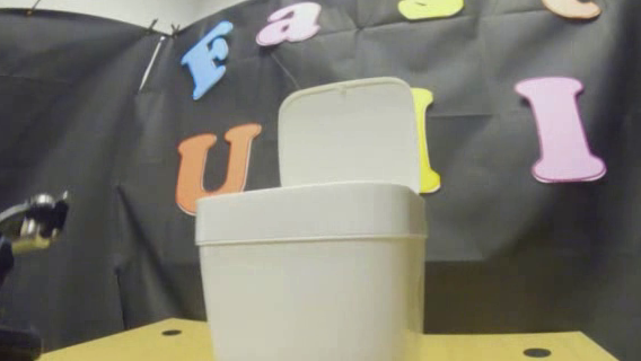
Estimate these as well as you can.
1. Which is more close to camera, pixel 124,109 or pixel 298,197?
It looks like pixel 298,197 is nearer.
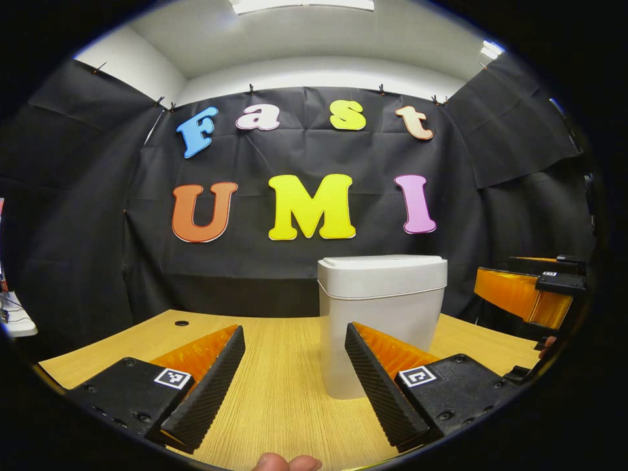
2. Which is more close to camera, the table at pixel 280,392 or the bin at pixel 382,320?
It looks like the bin is nearer.
